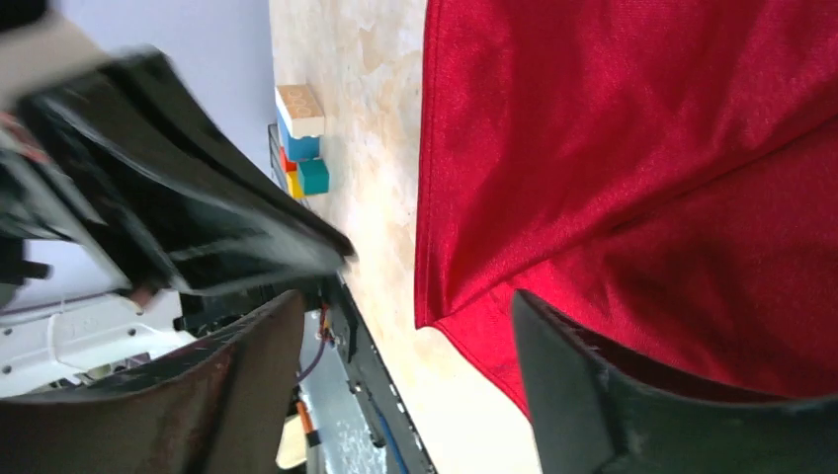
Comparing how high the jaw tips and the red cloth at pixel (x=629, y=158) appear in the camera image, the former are lower.
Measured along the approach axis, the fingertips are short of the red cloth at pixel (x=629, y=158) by 1.5 cm.
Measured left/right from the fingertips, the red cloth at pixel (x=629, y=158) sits 6.4 cm right.
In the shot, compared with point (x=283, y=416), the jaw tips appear higher.
